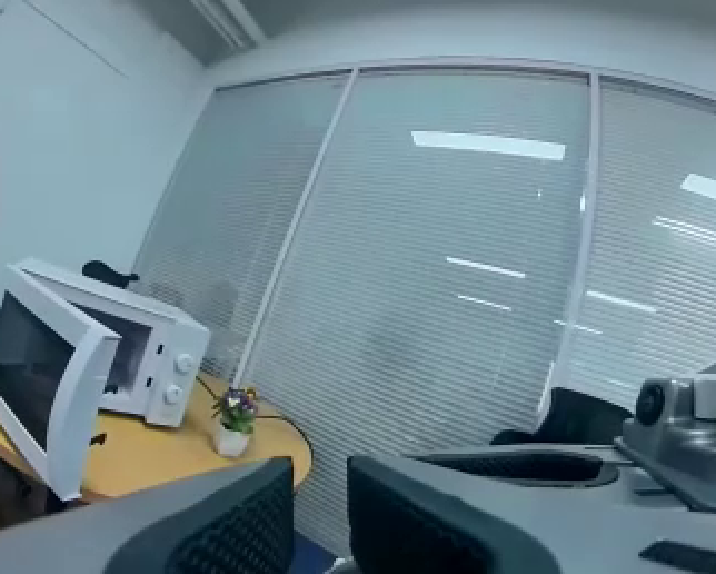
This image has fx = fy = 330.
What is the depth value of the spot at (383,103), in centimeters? 144.5 centimeters
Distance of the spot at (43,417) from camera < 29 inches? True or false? true
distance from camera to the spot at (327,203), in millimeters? 1395 millimeters
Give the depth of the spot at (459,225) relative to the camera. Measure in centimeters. 118.2 centimeters
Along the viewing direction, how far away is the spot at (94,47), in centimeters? 136.0 centimeters
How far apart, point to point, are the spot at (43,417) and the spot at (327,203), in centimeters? 123.6 centimeters
